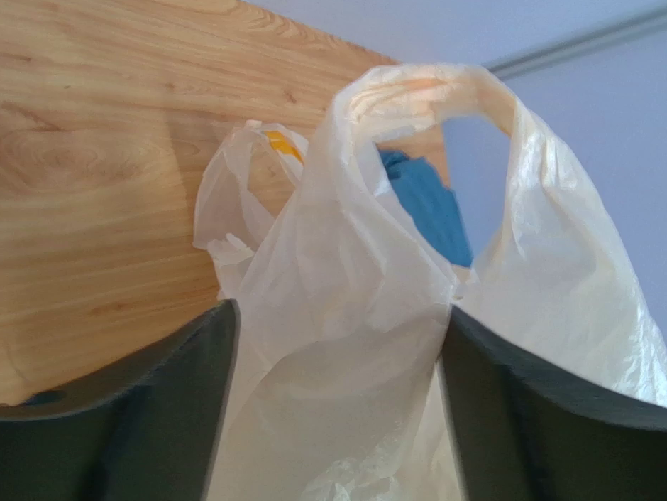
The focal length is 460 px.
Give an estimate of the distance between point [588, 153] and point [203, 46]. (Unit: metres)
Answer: Roughly 0.623 metres.
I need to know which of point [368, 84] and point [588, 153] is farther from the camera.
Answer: Point [588, 153].
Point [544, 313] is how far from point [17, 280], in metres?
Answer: Roughly 0.284 metres.
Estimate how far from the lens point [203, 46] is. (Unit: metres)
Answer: Roughly 0.403 metres.
